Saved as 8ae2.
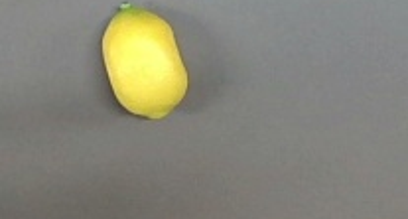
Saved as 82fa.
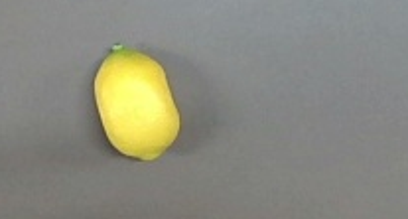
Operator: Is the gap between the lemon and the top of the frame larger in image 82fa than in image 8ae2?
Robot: Yes.
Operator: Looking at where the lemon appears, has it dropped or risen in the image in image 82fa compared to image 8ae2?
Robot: Dropped.
